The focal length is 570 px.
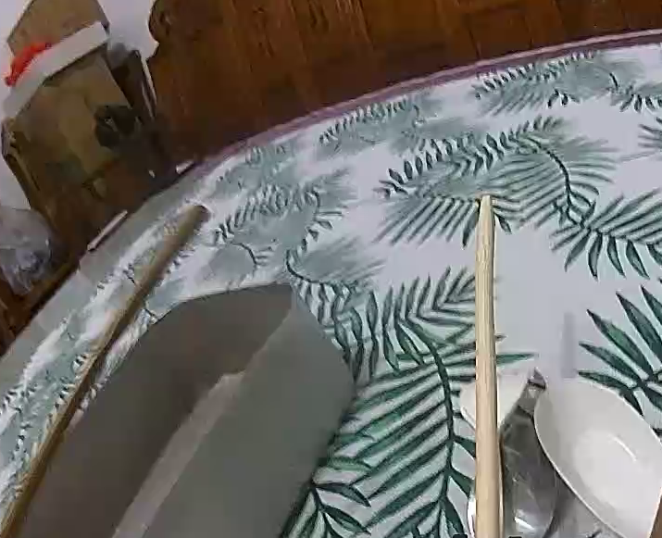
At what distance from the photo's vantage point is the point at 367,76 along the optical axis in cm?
148.4

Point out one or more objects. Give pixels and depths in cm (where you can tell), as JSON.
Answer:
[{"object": "white ceramic spoon", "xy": [601, 457], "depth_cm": 14.5}, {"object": "light bamboo chopstick", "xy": [486, 364]}]

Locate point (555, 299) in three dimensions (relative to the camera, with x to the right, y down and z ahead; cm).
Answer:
(9.7, 1.2, 23.6)

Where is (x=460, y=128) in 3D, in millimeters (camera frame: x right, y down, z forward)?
(109, -130, 497)

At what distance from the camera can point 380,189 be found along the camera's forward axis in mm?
456

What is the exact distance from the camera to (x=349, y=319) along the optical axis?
31.2 centimetres

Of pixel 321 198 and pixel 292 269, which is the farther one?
pixel 321 198

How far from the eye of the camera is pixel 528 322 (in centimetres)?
23.2

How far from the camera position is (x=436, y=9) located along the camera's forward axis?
4.230 feet

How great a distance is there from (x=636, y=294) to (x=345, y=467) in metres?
0.140

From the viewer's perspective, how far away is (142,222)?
95.8cm

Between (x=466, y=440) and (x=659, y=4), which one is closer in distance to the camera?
(x=466, y=440)

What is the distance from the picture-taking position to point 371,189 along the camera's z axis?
469mm

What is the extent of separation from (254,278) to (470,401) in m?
0.258

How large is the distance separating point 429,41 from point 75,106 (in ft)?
4.307

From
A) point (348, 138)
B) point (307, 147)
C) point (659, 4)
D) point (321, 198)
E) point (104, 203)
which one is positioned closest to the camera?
point (321, 198)

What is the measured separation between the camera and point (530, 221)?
0.302 m

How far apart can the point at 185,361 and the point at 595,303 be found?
0.219 meters
